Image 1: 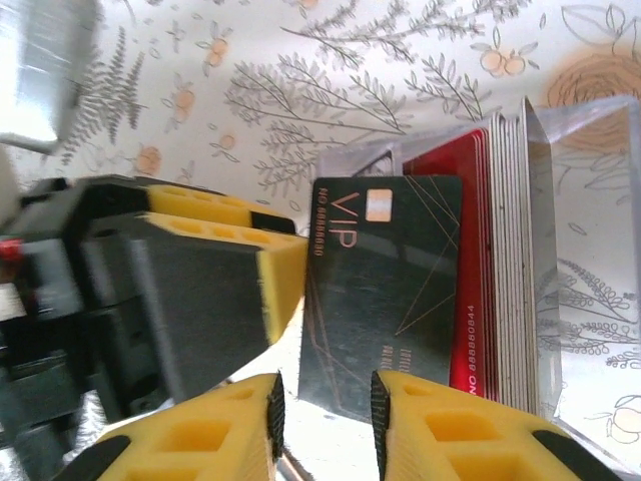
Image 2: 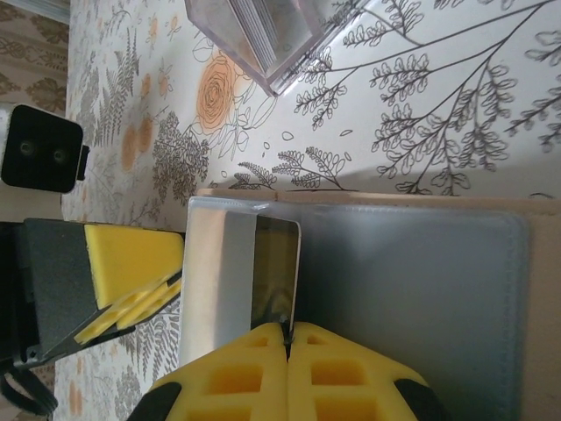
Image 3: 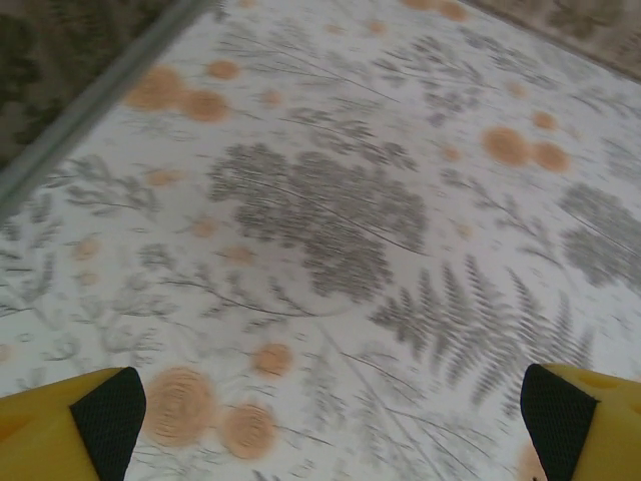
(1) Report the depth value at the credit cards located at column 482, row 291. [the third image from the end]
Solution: 11.2cm
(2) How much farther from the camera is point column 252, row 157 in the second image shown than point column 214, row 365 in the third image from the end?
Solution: 2.8cm
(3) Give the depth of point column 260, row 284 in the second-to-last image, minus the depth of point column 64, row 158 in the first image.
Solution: -15.9cm
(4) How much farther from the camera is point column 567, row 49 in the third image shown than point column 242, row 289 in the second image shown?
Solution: 27.6cm
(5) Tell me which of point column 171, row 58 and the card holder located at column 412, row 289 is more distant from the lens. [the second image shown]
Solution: point column 171, row 58
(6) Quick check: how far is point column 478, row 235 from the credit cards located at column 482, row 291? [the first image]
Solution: 1.6cm
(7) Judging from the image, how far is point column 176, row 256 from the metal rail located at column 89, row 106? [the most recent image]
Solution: 13.4cm
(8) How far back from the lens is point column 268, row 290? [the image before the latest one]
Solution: 10.5cm
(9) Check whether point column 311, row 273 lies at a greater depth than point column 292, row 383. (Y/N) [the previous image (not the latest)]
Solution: Y
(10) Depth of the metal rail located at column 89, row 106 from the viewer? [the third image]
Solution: 27.5cm
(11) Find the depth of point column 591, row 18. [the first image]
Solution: 16.4cm
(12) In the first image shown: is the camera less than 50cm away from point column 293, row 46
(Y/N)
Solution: Y
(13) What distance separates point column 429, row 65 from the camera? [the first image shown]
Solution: 18.6cm
